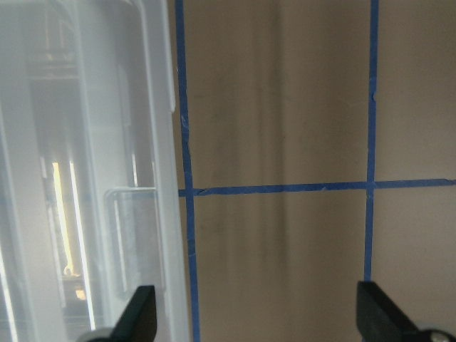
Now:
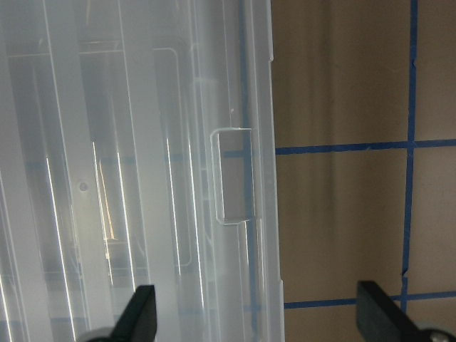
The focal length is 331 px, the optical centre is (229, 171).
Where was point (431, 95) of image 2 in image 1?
[392, 132]
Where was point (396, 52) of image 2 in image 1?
[354, 85]
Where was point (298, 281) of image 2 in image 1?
[249, 332]
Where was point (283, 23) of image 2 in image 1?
[229, 51]
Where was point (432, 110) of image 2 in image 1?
[393, 147]
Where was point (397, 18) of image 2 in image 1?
[355, 48]
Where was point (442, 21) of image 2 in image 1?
[404, 51]
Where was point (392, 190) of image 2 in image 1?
[350, 234]
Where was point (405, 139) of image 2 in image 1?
[364, 179]
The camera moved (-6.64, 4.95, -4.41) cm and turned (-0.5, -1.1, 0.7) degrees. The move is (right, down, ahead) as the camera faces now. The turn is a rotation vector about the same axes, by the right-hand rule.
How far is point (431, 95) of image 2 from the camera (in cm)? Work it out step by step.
Match in image 1: (392, 132)
Lens distortion: small
Without the rotation = (392, 132) rotated by (0.5, 1.1, -0.7) degrees = (400, 127)
Disparity in y = 127 − 95 = 32 px
Pixels from centre = 127 − 171 = -44 px
Depth = (focal length × move down − pixels from centre × move ahead) / disparity = (331 × 4.95 − (-44) × (-4.41)) / 32 = (1638.45 − 194.04) / 32 = 1444.41 / 32 = 45.1 cm
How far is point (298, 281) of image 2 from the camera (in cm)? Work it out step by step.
Match in image 1: (249, 332)
Lens distortion: small
Without the rotation = (249, 332) rotated by (0.5, 1.1, -0.7) degrees = (257, 328)
Disparity in y = 328 − 281 = 47 px
Pixels from centre = 328 − 171 = 157 px
Depth = (focal length × move down − pixels from centre × move ahead) / disparity = (331 × 4.95 − 157 × (-4.41)) / 47 = (1638.45 − (-692.37)) / 47 = 2330.82 / 47 = 49.6 cm
